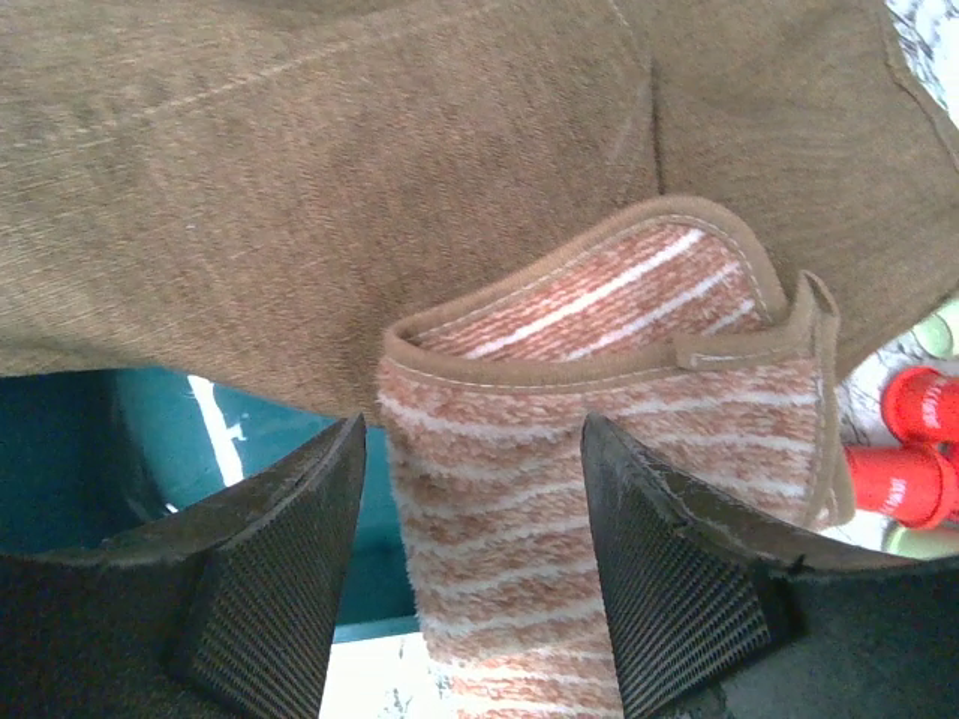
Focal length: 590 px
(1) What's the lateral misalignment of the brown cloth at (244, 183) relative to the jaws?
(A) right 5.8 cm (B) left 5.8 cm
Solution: (B)
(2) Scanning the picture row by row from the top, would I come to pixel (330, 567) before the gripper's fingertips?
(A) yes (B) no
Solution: (B)
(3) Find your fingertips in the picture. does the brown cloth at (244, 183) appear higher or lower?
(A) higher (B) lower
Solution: (A)
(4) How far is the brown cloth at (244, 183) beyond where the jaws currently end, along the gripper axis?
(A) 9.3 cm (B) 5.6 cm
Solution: (B)
